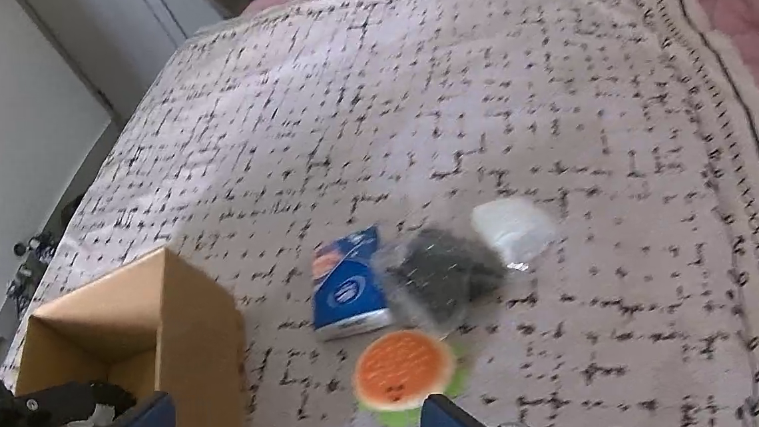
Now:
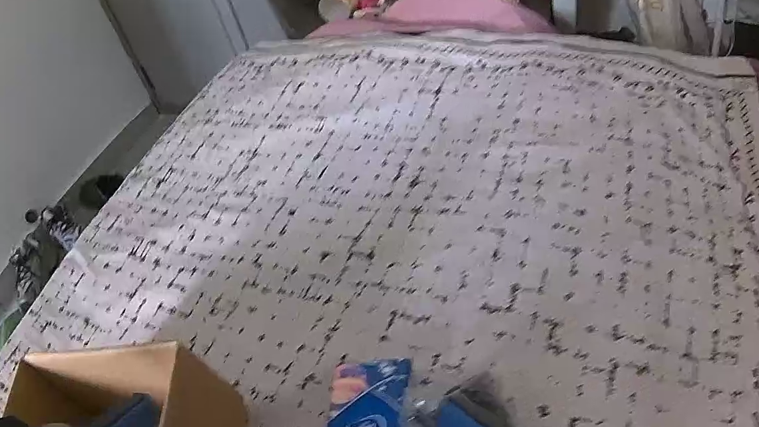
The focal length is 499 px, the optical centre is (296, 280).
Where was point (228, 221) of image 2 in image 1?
[198, 173]
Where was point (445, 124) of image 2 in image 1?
[375, 49]
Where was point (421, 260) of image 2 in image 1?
[371, 153]
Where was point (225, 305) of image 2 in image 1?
[207, 239]
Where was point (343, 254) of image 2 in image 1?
[303, 168]
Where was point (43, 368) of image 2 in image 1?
[49, 318]
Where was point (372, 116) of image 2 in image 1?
[310, 59]
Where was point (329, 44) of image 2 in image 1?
[262, 12]
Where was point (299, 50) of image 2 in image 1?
[235, 24]
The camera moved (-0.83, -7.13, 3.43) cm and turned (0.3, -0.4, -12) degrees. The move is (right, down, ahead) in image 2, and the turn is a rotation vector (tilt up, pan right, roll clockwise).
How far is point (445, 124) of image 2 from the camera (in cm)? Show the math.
Match in image 1: (375, 49)
Lens distortion: too large to triangulate
Depth ≈ 46.9 cm
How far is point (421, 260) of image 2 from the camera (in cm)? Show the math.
Match in image 1: (371, 153)
Lens distortion: small
Without the rotation = (371, 153) rotated by (-0.3, 0.4, 12) degrees = (399, 174)
Disparity in y = 174 − 260 = -86 px
Pixels from centre = 174 − 280 = -106 px
Depth = (focal length × move down − pixels from centre × move ahead) / disparity = (499 × (-7.13) − (-106) × 3.43) / (-86) = (-3557.87 − (-363.58)) / (-86) = -3194.29 / (-86) = 37.1 cm
